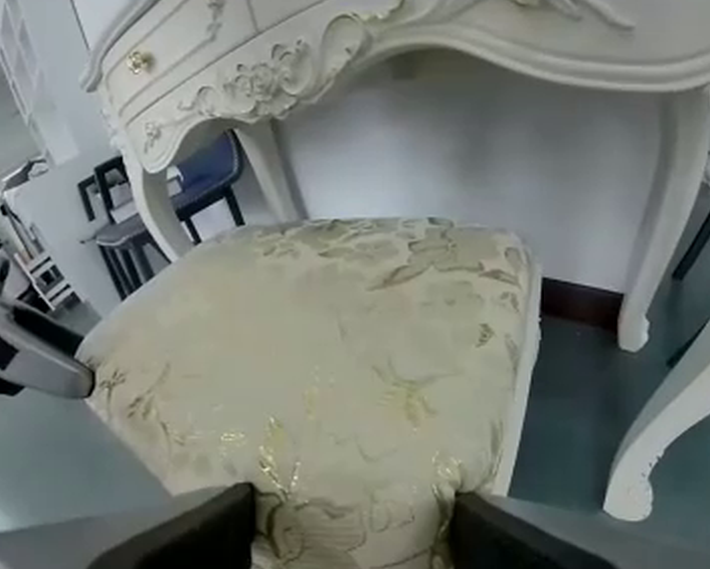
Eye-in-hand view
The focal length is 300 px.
please estimate depth for the spot at pixel [85, 252]
Report lengths in cm. Leave out the unit.
Answer: 120.6
What is the distance between the spot at pixel [582, 260] and the spot at pixel [624, 298], measured point to point in cm? Leave out the unit.
Answer: 12.2
Is the spot at pixel [123, 212] further away from the camera than the spot at pixel [624, 298]? True or false?
Answer: true
depth from camera for the spot at pixel [190, 190]
Report lengths in cm. Leave out the unit.
Answer: 83.2
the camera and the spot at pixel [558, 401] less than 83 cm apart? True or false?
Answer: true
Okay, how far behind the spot at pixel [582, 260] does the spot at pixel [216, 183] sit in cm? Leave out the unit.
Answer: 21.0
Work out how far the spot at pixel [558, 401] is from the spot at pixel [123, 212]. Report lengths in cm. Leave out the unit.
Answer: 117.6
Find the real distance, not the image one, between the spot at pixel [85, 252] and the spot at pixel [190, 190]. Report lengths in cm. Leave out the unit.
Answer: 90.3
